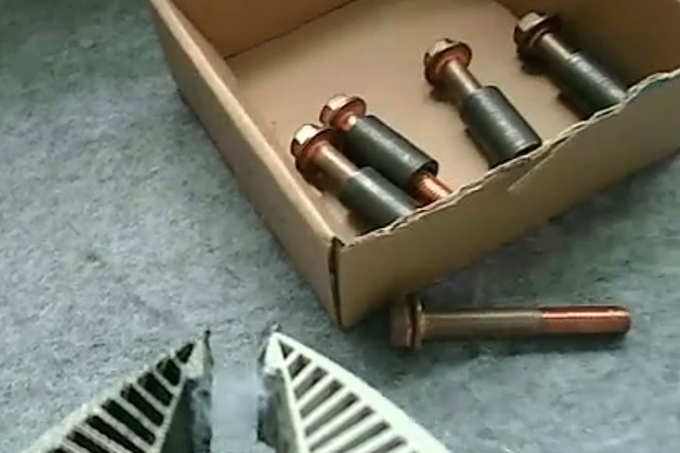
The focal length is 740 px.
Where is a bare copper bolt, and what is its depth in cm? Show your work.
Position in the image: (412, 328)
Edges: (391, 322), (629, 322)
Apparent span = 629 - 391 = 238 px
Physical span: about 7.4 cm
Depth = focal length * physical span / apparent span = 740 * 7.4 / 238 = 23.0 cm
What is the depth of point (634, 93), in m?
0.229
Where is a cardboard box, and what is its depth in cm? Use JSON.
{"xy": [328, 7], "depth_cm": 35.1}
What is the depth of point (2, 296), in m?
0.288
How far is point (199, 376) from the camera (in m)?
0.118
